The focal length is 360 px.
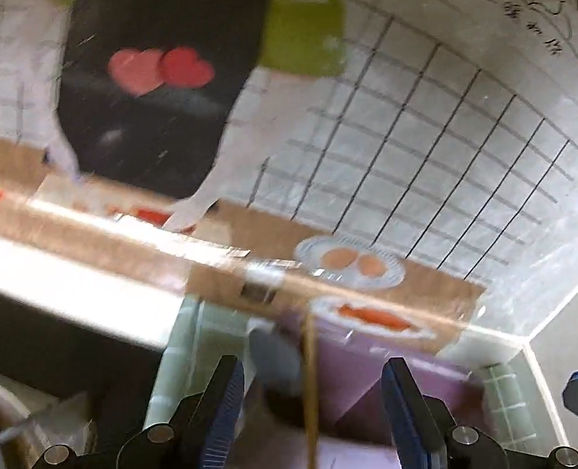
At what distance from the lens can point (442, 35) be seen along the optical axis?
0.737ft

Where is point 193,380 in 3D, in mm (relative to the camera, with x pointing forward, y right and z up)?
(280, -82, -121)

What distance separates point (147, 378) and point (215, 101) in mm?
230

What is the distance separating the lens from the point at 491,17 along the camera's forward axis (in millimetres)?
209

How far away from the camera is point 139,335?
0.303 meters

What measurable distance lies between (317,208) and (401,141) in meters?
0.094

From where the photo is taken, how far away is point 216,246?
341 mm

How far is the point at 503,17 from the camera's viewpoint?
208mm

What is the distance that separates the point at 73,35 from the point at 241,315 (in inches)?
12.27

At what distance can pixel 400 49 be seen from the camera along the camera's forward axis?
9.25 inches

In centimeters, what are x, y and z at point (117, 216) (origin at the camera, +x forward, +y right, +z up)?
(32.3, -16.5, 2.0)

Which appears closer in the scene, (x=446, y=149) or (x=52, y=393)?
(x=52, y=393)

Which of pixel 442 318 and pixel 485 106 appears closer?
pixel 485 106

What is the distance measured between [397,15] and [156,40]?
17.6cm

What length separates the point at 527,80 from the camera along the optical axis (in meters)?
0.235

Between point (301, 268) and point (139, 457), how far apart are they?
296mm

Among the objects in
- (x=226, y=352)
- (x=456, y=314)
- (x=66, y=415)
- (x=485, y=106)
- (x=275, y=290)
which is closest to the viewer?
(x=66, y=415)

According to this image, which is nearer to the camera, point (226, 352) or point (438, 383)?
point (438, 383)

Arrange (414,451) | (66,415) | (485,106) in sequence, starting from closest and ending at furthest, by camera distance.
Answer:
1. (414,451)
2. (66,415)
3. (485,106)

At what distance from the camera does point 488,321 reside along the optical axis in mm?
402

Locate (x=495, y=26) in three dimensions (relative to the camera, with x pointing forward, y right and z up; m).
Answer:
(0.213, 0.155, 0.167)

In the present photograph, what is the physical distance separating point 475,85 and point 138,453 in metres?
0.306

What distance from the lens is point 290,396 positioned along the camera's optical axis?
19.5 centimetres
